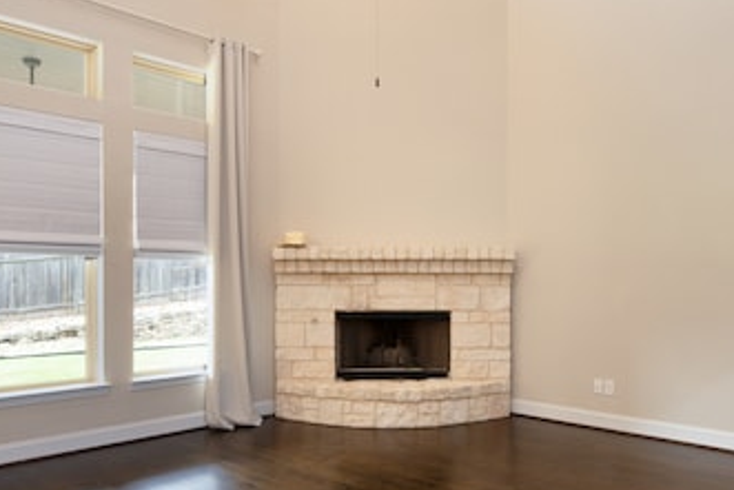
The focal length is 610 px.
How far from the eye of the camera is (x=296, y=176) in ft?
19.2

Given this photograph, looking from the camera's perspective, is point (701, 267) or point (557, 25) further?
point (557, 25)

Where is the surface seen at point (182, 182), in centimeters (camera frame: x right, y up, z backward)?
(-150, 50, -520)

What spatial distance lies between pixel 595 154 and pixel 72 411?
179 inches

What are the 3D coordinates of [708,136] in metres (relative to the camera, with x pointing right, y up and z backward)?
(2.54, 0.80, -4.48)

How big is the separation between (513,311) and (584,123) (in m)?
1.78

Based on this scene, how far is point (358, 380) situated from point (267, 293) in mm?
1153

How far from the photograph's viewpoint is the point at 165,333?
5090mm

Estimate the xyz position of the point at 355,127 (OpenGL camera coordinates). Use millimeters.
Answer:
(-85, 1085, -5839)

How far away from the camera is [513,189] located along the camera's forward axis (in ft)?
18.7

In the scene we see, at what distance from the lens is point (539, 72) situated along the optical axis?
5532 millimetres

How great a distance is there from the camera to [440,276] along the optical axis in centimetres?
561

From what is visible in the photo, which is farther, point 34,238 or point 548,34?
point 548,34

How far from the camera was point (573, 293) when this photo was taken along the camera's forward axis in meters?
5.20

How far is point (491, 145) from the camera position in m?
5.73

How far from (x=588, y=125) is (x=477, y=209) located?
3.97 feet

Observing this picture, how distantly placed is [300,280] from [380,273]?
0.73 meters

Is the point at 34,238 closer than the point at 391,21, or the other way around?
the point at 34,238

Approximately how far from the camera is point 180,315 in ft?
17.0

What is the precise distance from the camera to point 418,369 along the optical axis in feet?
18.9

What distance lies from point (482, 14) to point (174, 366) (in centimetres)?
418
